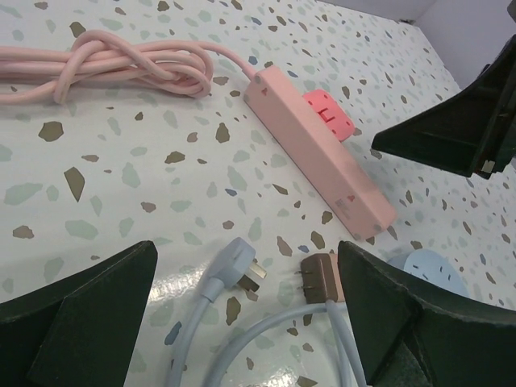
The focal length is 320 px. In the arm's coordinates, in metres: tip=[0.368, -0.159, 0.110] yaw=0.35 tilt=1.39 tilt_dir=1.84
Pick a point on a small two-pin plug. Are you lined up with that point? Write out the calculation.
Small two-pin plug: pixel (234, 266)
Where the gripper would land if lowered straight down: (190, 293)
Offset right in the picture ~ 0.023 m
Offset up in the picture ~ 0.016 m
Picture right, in the arm's axes = (cos(yaw), sin(yaw)) = (cos(0.35), sin(0.35)) = (0.939, 0.343)
Picture up, in the arm's axes = (-sin(yaw), cos(yaw)) = (-0.343, 0.939)
Move = offset right * picture right + offset up * picture up = 0.023 * (0.939, 0.343) + 0.016 * (-0.343, 0.939) = (0.016, 0.023) m
Goal = tip + move = (0.368, -0.159) + (0.016, 0.023) = (0.384, -0.136) m
Length of the move = sqrt(0.016**2 + 0.023**2) = 0.028 m
Lined up (within 0.02 m)? 0.028 >= 0.02, so no
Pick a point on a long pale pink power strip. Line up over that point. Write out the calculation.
Long pale pink power strip: pixel (172, 66)
Where the gripper would land if lowered straight down: (190, 293)
Offset right in the picture ~ -0.047 m
Offset up in the picture ~ 0.172 m
Picture right, in the arm's axes = (cos(yaw), sin(yaw)) = (cos(0.35), sin(0.35)) = (0.939, 0.343)
Picture up, in the arm's axes = (-sin(yaw), cos(yaw)) = (-0.343, 0.939)
Move = offset right * picture right + offset up * picture up = -0.047 * (0.939, 0.343) + 0.172 * (-0.343, 0.939) = (-0.103, 0.145) m
Goal = tip + move = (0.368, -0.159) + (-0.103, 0.145) = (0.265, -0.014) m
Length of the move = sqrt((-0.103)**2 + 0.145**2) = 0.178 m
Lined up before the move (within 0.02 m)? 0.178 >= 0.02, so no
